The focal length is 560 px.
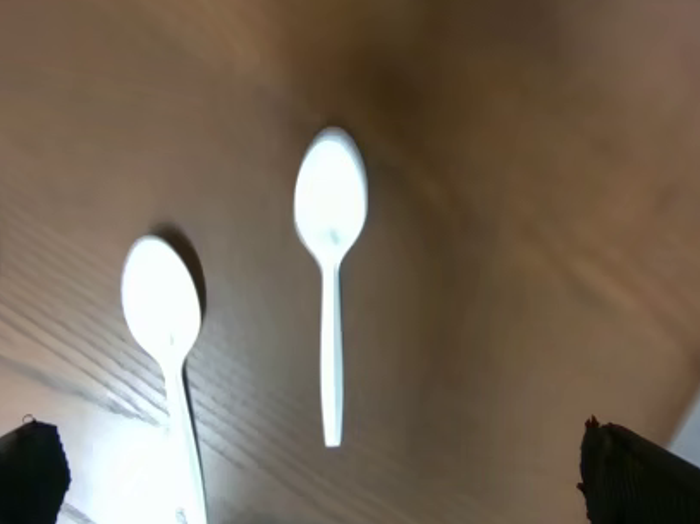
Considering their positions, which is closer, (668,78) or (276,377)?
(276,377)

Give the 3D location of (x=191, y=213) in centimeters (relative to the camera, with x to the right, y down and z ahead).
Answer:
(-8.4, -2.5, 29.1)

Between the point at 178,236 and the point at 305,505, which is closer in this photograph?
the point at 178,236

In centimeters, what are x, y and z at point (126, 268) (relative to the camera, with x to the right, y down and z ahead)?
(-11.4, 0.4, 27.8)

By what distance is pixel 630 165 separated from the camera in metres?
0.32

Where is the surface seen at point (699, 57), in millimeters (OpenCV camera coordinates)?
(198, -117, 326)

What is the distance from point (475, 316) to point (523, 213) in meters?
0.06

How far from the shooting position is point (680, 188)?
12.99 inches

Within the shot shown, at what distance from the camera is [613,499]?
89mm

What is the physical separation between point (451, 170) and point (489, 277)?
6.3 cm

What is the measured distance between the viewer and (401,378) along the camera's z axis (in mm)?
313

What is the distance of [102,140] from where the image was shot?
0.28 metres

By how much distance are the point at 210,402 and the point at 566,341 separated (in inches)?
7.99

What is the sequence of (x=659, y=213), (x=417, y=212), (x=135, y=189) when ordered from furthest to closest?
(x=659, y=213) > (x=417, y=212) > (x=135, y=189)

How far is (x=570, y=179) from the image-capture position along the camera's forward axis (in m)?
0.32

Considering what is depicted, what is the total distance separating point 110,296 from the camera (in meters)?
0.29

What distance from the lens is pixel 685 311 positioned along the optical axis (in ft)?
1.10

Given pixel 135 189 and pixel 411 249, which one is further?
pixel 411 249

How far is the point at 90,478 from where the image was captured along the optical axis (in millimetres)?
292

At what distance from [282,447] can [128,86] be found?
8.25 inches

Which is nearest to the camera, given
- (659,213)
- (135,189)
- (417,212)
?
(135,189)

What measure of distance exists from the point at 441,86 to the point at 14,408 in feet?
0.94

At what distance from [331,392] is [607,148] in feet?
0.68
